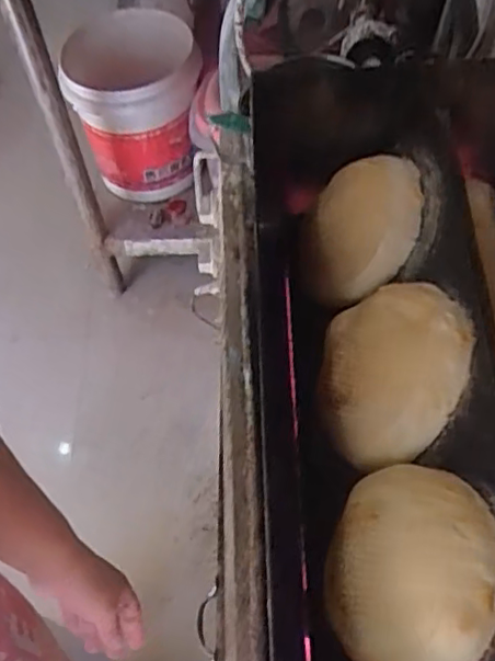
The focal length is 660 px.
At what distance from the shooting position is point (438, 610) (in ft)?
1.23

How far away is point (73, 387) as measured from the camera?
1493 mm

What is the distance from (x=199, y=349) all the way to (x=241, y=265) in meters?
0.70

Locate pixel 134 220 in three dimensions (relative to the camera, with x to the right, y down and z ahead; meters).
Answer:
(-0.230, -0.211, 1.374)

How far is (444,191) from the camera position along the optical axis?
0.56m

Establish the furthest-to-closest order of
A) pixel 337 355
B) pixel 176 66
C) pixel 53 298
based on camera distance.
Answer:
pixel 53 298 > pixel 176 66 > pixel 337 355

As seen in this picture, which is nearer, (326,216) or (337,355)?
(337,355)

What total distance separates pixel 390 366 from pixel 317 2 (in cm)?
54.1

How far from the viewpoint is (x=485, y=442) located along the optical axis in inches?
17.26

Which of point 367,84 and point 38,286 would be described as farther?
point 38,286

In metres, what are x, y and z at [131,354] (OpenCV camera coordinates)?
(-0.253, 0.060, 1.443)

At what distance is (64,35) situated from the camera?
4.275ft

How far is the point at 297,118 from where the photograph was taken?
2.071 feet

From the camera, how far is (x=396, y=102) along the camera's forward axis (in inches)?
23.60

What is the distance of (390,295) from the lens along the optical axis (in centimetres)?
52.6

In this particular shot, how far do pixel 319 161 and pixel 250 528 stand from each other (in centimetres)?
35.4

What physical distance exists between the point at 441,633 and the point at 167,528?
3.032 feet

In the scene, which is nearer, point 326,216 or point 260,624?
point 260,624

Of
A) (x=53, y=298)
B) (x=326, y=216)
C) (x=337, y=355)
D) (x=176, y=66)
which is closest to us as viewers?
(x=337, y=355)

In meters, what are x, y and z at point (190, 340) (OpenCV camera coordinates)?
(-0.126, 0.029, 1.439)

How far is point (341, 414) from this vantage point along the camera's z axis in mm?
500

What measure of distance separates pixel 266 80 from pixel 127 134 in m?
0.71

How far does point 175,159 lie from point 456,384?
979mm
